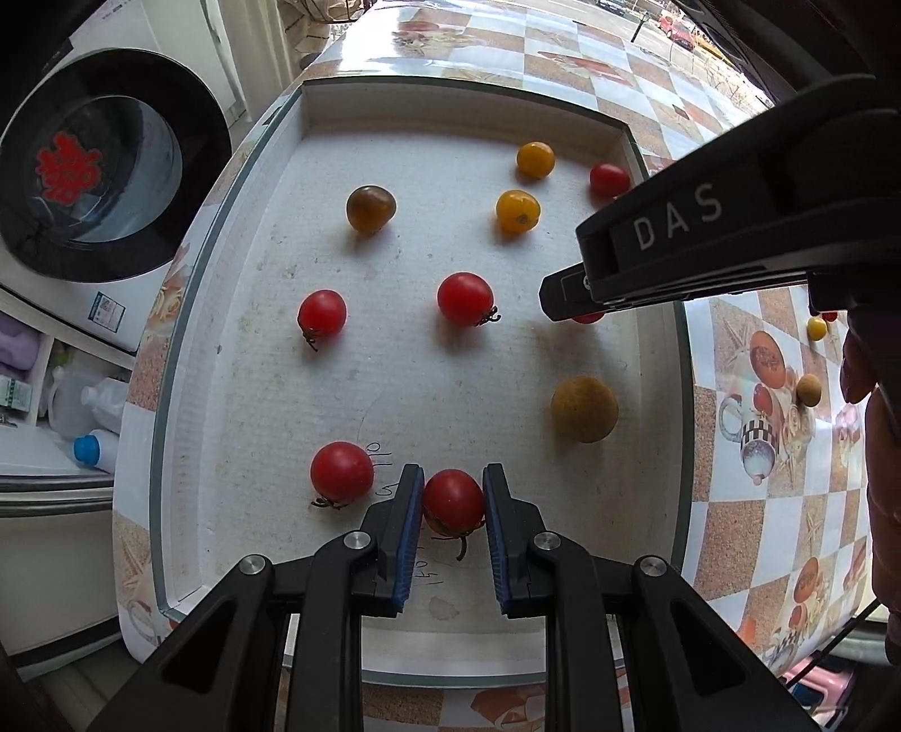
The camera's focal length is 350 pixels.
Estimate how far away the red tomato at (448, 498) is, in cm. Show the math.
Physical size ~ 2.3 cm
Opposite edges: (430, 478), (475, 530)
Size in pixels = sqrt((475 - 430)**2 + (530 - 478)**2) = 69 px
Depth = focal length * physical size / size in pixels = 350 * 2.3 / 69 = 11.7 cm
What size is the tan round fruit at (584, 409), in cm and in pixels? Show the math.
Physical size ~ 2.6 cm
Opposite edges: (584, 375), (584, 443)
Size in pixels = 443 - 375 = 68 px
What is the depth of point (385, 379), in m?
0.138
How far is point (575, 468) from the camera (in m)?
0.139
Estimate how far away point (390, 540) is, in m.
0.078
